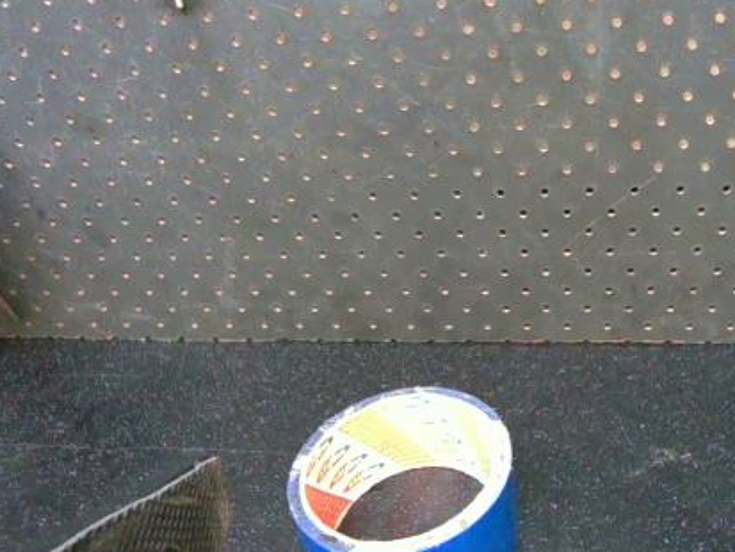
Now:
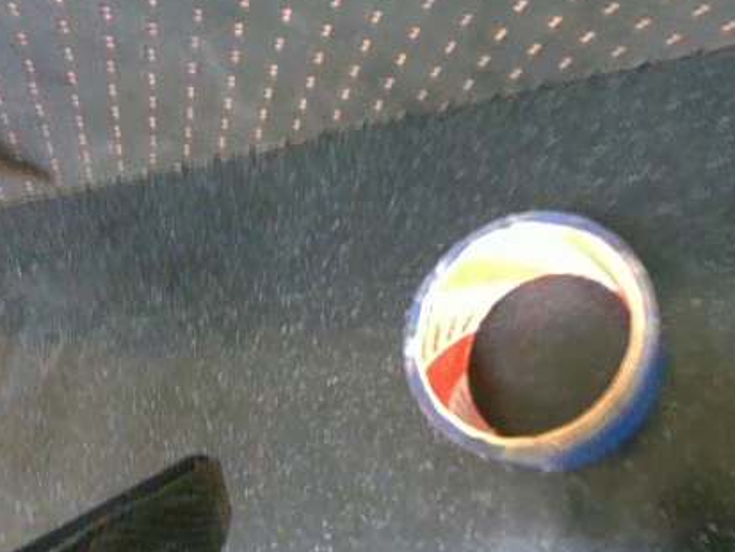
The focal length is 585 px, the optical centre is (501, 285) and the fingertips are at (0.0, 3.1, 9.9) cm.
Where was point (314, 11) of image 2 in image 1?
[319, 240]
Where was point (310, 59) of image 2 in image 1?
[300, 274]
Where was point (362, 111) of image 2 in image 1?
[323, 325]
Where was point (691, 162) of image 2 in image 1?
[568, 408]
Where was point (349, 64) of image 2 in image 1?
[328, 286]
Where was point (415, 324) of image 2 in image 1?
[311, 446]
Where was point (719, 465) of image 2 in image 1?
out of view
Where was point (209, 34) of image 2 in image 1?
[237, 235]
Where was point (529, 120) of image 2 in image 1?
[451, 361]
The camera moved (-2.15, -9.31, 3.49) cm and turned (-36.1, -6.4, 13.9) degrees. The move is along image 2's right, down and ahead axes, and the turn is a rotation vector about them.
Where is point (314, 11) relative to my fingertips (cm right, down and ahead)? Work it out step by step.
Same point in image 1: (319, 240)
Lens distortion: small
Corrected for the turn = (319, 240) rotated by (36.1, 6.4, -13.9) degrees = (292, -143)
Shift in y = -143 - 11 = -154 px
Pixels from centre = -143 - 285 = -428 px
Depth = (focal length × move down - pixels from centre × move ahead) / shift = (585 × (-9.31) - (-428) × 3.49) / (-154) = (-5446.35 - (-1493.72)) / (-154) = -3952.63 / (-154) = 25.7 cm
Right of the camera = (x - centre x) × depth / focal length = (314 - 501) × 25.7 / 585 = -8.2 cm
Down from the camera = (y - centre y) × depth / focal length = (11 - 285) × 25.7 / 585 = -12.0 cm
Offset = (right, down, depth) - fingertips = (-8.2, -12.0, 25.7) - (0.0, 3.1, 9.9) = (-8.2, -15.1, 15.8) cm
Between the fingers? no
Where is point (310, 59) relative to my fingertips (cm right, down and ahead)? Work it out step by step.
Same point in image 1: (300, 274)
Lens distortion: small
Corrected for the turn = (300, 274) rotated by (36.1, 6.4, -13.9) degrees = (291, -88)
Shift in y = -88 - 59 = -147 px
Pixels from centre = -88 - 285 = -373 px
Depth = (focal length × move down - pixels from centre × move ahead) / shift = (585 × (-9.31) - (-373) × 3.49) / (-147) = (-5446.35 - (-1301.77)) / (-147) = -4144.58 / (-147) = 28.2 cm
Right of the camera = (x - centre x) × depth / focal length = (310 - 501) × 28.2 / 585 = -9.2 cm
Down from the camera = (y - centre y) × depth / focal length = (59 - 285) × 28.2 / 585 = -10.9 cm
Offset = (right, down, depth) - fingertips = (-9.2, -10.9, 28.2) - (0.0, 3.1, 9.9) = (-9.2, -14.0, 18.3) cm
Between the fingers? no
